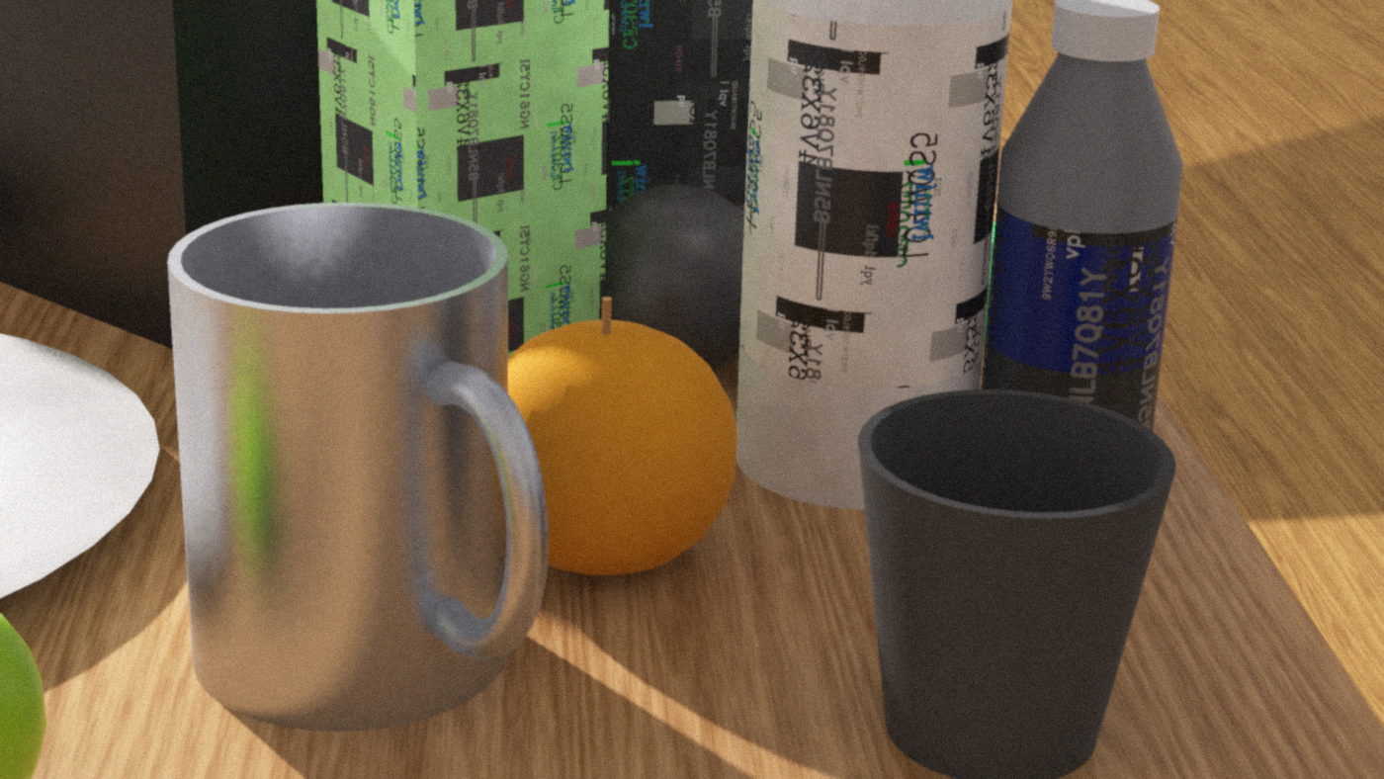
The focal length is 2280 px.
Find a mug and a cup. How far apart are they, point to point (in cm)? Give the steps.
Mug: pixel (351, 464), depth ≈ 54.2 cm
Cup: pixel (1004, 585), depth ≈ 52.5 cm
Difference in the image plane ≈ 15.5 cm
Depth difference = 54.2 − 52.5 = 1.7 cm
Total distance = √(difference in the image plane² + depth difference²) = √(15.5² + 1.7²) = 15.6 cm
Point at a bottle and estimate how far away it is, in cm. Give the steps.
Pixel: (1086, 219)
Edges: (997, 198), (1177, 218)
Apparent size = √((1177 − 997)² + (218 − 198)²) = 181 px
Actual size ≈ 5.3 cm
Distance = focal length × actual size / apparent size = 2280 × 5.3 / 181 = 66.8 cm
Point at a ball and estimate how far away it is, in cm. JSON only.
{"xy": [678, 267], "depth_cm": 74.9}
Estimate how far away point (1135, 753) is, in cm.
57.0
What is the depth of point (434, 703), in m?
0.576
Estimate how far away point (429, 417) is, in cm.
54.6
